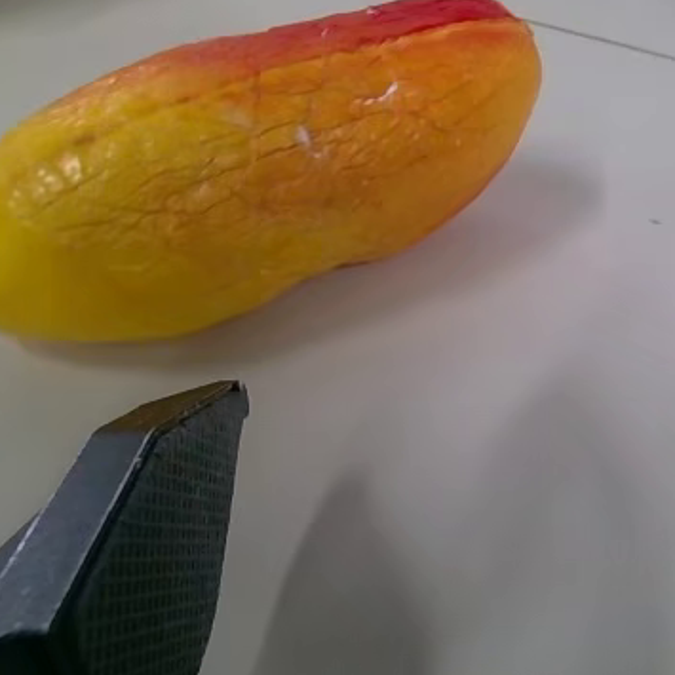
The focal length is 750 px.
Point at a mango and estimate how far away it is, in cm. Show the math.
Location: (244, 164)
Edges: (200, 42), (296, 284)
Size in the image = sqrt((296 - 200)^2 + (284 - 42)^2) = 260 px
Physical size: about 4.3 cm
Depth = focal length * physical size / size in the image = 750 * 4.3 / 260 = 12.4 cm
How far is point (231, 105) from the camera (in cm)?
11.8
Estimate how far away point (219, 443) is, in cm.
9.0
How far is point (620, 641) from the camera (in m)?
0.112
